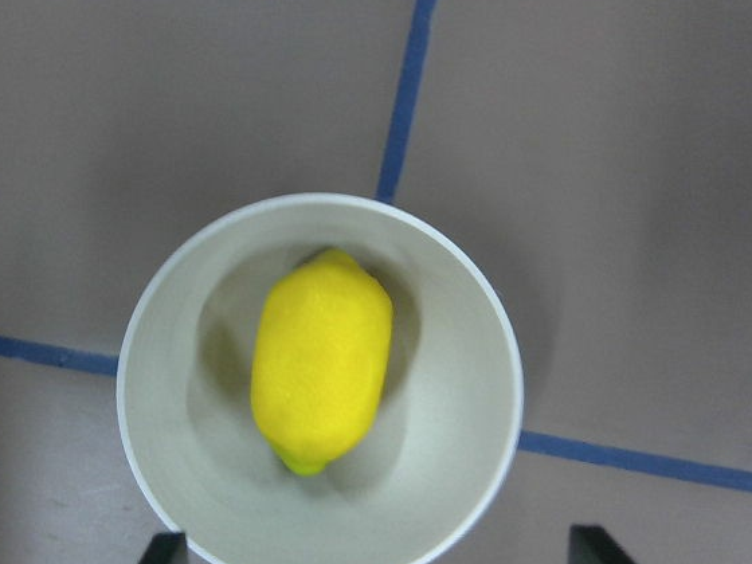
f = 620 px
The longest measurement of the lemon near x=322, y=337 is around four inches.
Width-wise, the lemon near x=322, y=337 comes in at two inches.
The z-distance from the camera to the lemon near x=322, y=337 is ten inches.
